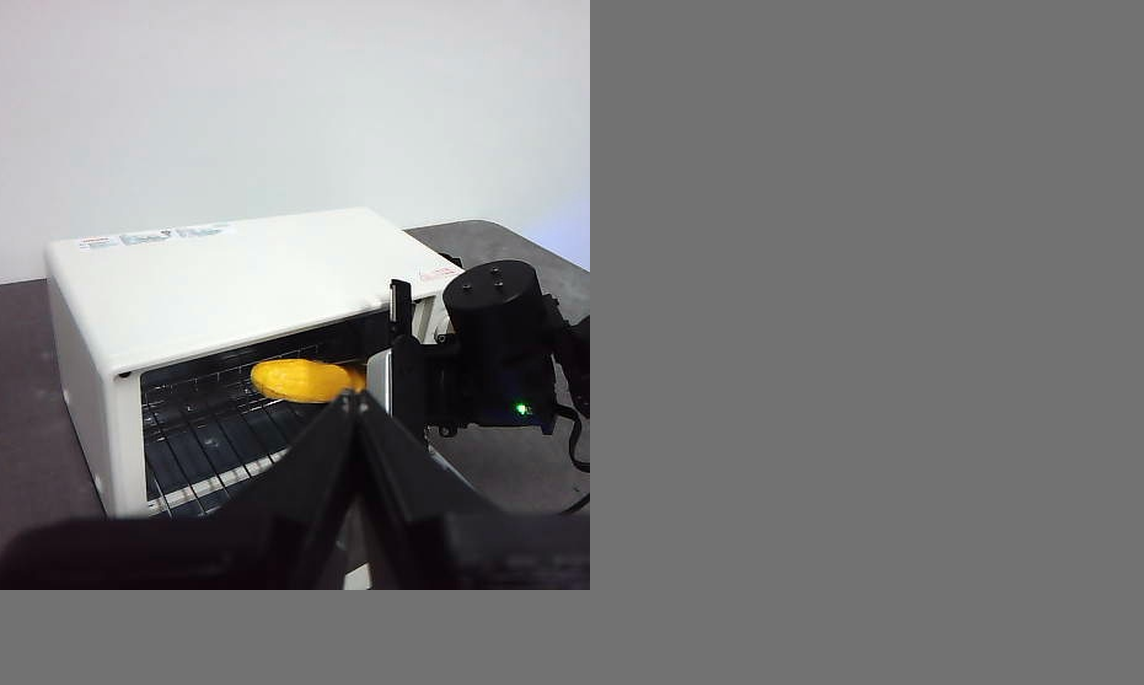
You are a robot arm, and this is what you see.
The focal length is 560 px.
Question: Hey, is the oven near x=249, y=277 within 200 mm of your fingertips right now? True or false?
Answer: False

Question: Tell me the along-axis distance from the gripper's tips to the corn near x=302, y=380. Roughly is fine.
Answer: 299 mm

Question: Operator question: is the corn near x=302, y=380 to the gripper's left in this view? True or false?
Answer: True

